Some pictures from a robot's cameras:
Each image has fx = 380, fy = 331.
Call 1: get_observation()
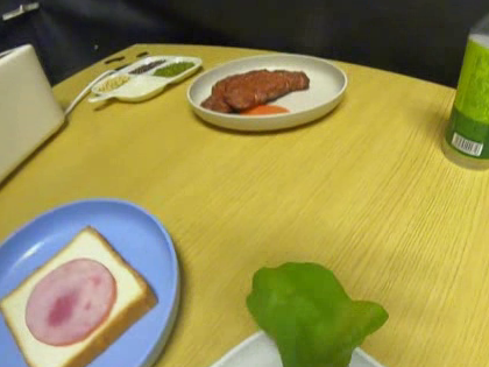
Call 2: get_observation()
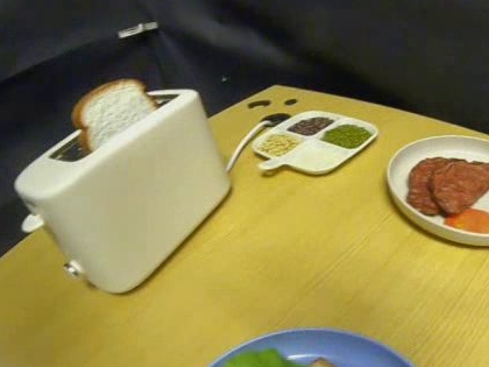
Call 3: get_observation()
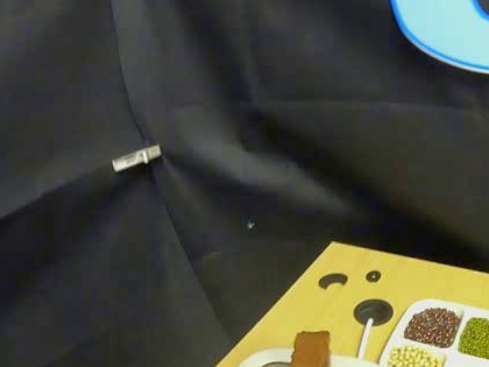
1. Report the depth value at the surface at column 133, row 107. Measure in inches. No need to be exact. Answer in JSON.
{"result_in": 30}
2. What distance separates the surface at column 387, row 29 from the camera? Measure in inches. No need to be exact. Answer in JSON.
{"result_in": 18}
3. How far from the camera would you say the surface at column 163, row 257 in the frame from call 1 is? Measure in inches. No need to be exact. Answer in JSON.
{"result_in": 11}
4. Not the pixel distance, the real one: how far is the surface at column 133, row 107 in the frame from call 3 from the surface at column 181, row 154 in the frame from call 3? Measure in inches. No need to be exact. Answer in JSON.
{"result_in": 6}
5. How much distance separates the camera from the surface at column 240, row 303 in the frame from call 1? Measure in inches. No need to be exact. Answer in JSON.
{"result_in": 10}
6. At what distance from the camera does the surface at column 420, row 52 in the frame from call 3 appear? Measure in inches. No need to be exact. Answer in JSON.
{"result_in": 18}
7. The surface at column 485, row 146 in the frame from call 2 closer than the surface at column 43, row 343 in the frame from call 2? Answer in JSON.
{"result": false}
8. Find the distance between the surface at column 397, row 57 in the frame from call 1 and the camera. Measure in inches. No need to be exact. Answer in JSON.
{"result_in": 22}
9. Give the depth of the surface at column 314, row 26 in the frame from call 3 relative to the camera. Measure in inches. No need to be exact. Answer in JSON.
{"result_in": 21}
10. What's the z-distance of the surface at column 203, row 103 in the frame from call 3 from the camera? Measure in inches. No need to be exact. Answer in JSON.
{"result_in": 29}
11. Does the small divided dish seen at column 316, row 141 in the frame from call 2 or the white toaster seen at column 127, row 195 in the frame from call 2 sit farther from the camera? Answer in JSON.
{"result": "small divided dish"}
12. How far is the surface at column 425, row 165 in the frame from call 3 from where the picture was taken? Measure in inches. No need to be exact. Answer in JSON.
{"result_in": 21}
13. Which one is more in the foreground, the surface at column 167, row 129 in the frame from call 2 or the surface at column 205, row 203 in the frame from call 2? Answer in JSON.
{"result": "surface at column 167, row 129 in the frame from call 2"}
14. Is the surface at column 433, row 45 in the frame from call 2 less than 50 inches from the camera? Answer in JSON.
{"result": true}
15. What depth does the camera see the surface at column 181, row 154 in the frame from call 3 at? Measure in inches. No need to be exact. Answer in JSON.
{"result_in": 31}
